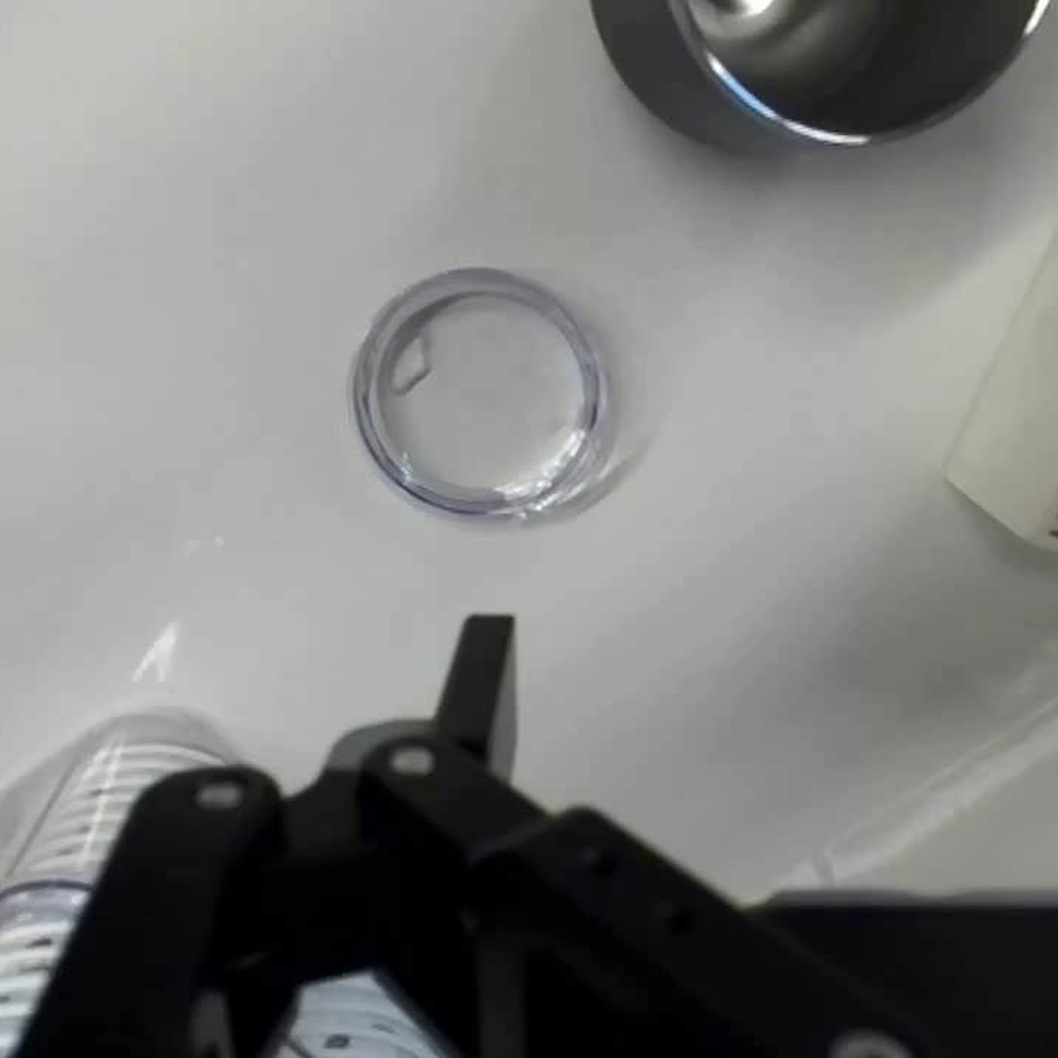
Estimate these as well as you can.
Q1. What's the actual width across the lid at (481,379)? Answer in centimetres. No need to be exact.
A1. roughly 8 cm

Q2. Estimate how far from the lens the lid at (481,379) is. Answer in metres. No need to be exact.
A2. Estimated at 0.33 m.

